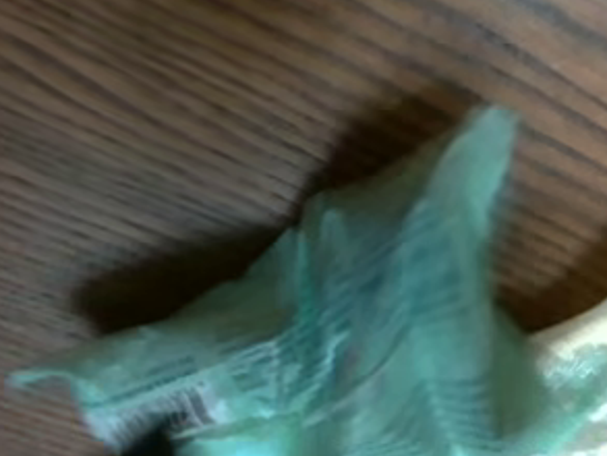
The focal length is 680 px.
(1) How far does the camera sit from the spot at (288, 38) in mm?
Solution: 132
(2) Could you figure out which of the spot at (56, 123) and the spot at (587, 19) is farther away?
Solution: spot at (56, 123)
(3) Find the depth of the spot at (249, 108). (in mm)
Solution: 140
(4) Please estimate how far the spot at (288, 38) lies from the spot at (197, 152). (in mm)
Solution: 31
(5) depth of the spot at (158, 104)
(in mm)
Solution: 141
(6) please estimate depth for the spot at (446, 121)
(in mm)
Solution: 137
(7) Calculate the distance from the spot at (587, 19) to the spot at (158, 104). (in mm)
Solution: 87
